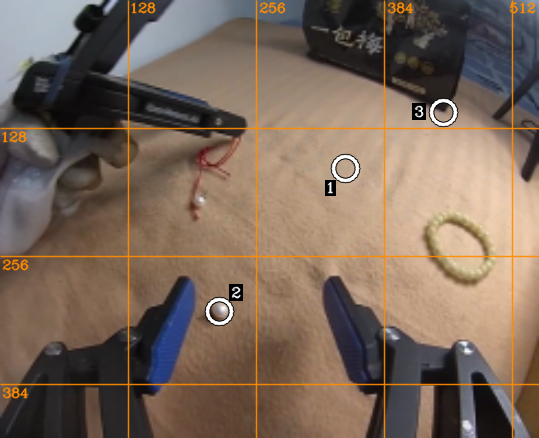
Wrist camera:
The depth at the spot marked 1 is 206 mm.
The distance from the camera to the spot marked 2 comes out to 140 mm.
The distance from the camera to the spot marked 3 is 264 mm.
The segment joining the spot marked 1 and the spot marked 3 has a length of 188 mm.
